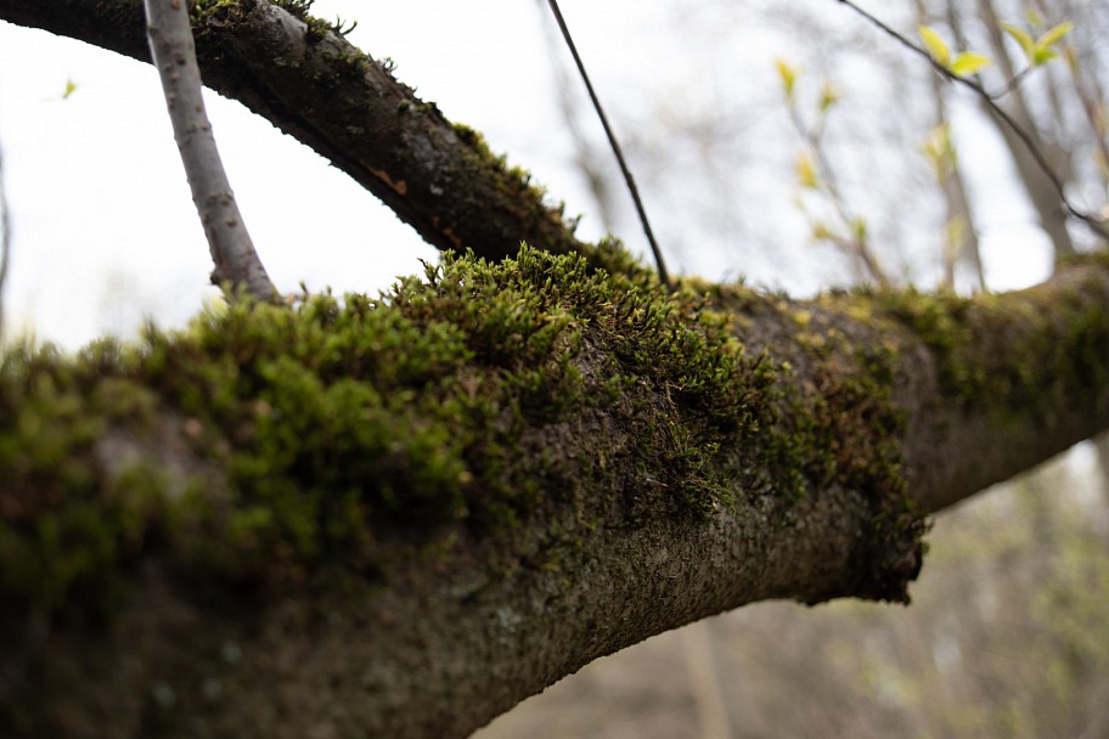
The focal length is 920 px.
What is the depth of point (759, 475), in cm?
23.5
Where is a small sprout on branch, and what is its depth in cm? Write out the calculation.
Location: (946, 57)
Edges: (917, 32), (978, 69)
Apparent span = sqrt((978 - 917)^2 + (69 - 32)^2) = 71 px
True span: about 2.5 cm
Depth = focal length * true span / apparent span = 920 * 2.5 / 71 = 32.4 cm
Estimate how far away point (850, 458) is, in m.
0.266
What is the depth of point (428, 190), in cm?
26.4
